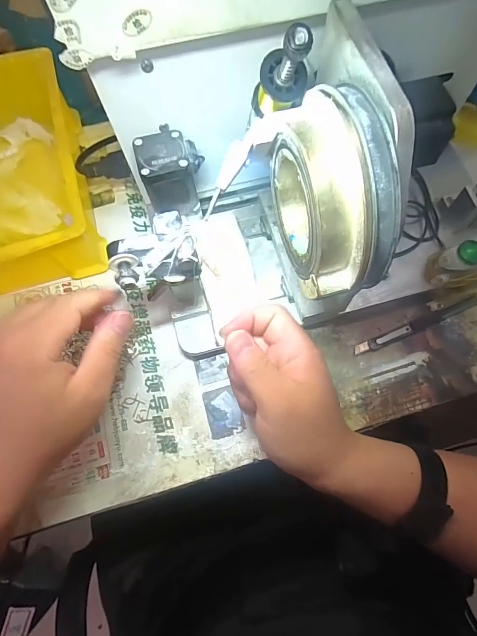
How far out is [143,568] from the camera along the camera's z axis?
0.417 meters

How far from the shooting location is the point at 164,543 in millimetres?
420

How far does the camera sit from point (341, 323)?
356mm

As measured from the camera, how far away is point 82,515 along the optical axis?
0.982 feet

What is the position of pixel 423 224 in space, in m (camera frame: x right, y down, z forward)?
(0.195, -0.096, 0.374)

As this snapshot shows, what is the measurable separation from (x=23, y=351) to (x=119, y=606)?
386 mm

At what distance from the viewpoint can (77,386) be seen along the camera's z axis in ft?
0.737

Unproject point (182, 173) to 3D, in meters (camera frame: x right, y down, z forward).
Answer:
(-0.044, -0.115, 0.303)

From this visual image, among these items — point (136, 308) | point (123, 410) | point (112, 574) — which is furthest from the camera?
point (112, 574)

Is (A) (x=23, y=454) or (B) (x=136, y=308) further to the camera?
(B) (x=136, y=308)

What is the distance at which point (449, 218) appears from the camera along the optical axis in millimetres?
370

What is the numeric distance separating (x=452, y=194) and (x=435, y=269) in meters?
0.093

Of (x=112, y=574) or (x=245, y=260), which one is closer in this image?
(x=245, y=260)

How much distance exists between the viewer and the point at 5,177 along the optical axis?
40.9 cm

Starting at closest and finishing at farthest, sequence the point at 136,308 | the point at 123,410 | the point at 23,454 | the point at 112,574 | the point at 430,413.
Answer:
1. the point at 23,454
2. the point at 123,410
3. the point at 136,308
4. the point at 112,574
5. the point at 430,413

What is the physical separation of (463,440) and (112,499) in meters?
1.227

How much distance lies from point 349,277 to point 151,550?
0.406 m

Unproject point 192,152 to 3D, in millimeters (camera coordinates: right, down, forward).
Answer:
(-36, -134, 307)

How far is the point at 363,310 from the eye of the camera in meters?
0.352

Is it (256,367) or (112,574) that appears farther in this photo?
(112,574)

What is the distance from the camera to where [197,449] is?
32.0 cm

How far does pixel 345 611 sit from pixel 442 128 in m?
0.396

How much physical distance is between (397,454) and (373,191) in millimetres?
183
